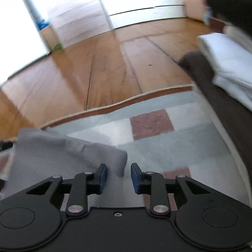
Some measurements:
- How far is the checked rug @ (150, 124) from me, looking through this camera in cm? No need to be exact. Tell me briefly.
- About 24 cm from the camera.
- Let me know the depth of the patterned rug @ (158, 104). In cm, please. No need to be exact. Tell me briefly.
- Approximately 26 cm.
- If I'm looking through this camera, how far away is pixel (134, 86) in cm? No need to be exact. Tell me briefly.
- 33 cm or so.
